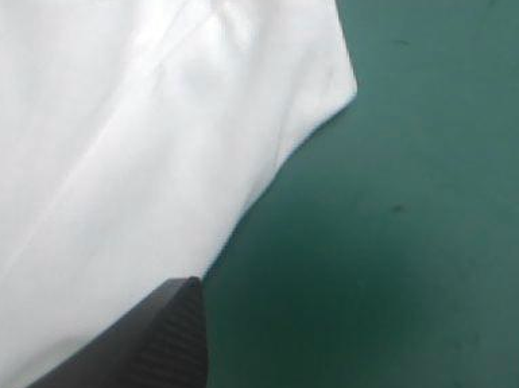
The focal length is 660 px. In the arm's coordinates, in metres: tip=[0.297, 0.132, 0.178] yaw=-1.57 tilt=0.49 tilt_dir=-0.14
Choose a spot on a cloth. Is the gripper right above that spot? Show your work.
Cloth: pixel (121, 96)
Going straight down, the gripper lands at: (336, 284)
Offset right in the image ≈ -0.069 m
Offset up in the image ≈ 0.059 m
Image right, in the arm's axes = (cos(yaw), sin(yaw)) = (cos(-1.57), sin(-1.57)) = (0.001, -1.000)
Image up, in the arm's axes = (-sin(yaw), cos(yaw)) = (1.000, 0.001)
Move = offset right × image right + offset up × image up = -0.069 × (0.001, -1.000) + 0.059 × (1.000, 0.001) = (0.059, 0.069) m
Target = tip + move = (0.297, 0.132) + (0.059, 0.069) = (0.356, 0.201) m
Length of the move = √(0.059² + 0.069²) = 0.091 m
Lined up (within 0.02 m)? 0.091 ≥ 0.02, so no
